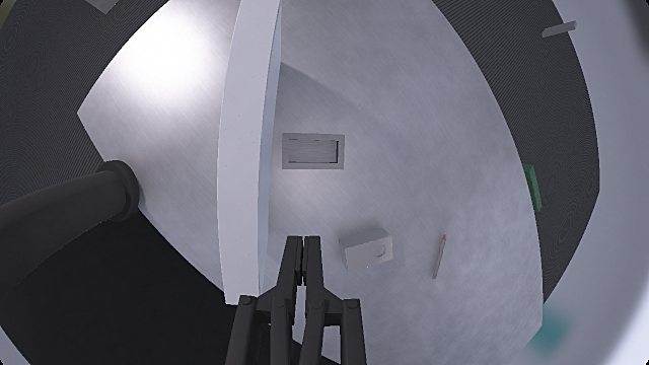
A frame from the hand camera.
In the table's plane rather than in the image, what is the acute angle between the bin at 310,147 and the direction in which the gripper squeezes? 1°
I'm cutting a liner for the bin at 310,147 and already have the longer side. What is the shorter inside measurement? 3cm
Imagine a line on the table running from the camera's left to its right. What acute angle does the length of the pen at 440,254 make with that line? 86°
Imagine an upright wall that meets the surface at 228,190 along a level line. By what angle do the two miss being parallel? 90°
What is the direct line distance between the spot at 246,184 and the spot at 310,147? 15cm
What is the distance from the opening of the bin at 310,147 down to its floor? 1cm
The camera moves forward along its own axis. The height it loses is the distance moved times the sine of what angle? 76°
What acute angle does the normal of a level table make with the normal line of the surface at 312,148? 0°
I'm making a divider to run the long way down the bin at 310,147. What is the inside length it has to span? 6cm
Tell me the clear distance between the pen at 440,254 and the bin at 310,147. 22cm
